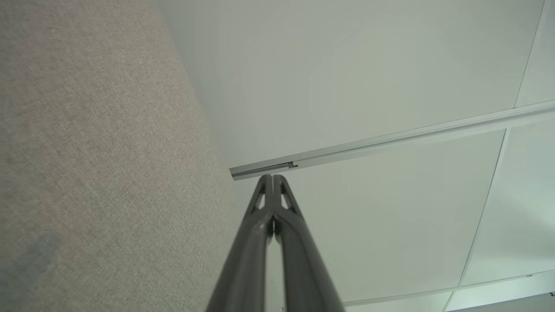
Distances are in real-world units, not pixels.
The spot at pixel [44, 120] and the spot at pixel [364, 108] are 22.1 inches apart.
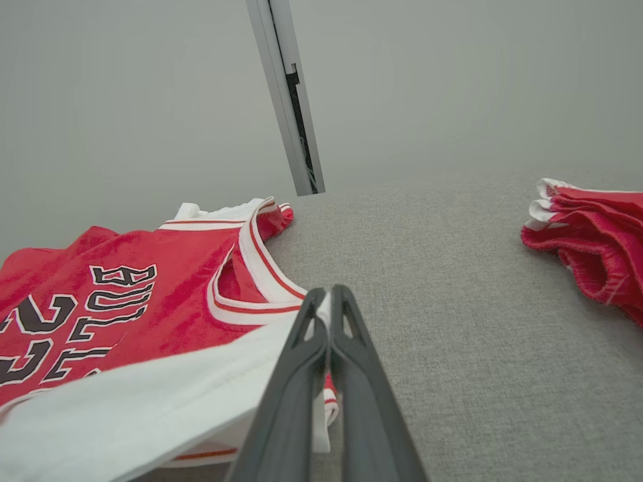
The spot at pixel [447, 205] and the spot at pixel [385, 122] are 13.5 inches apart.
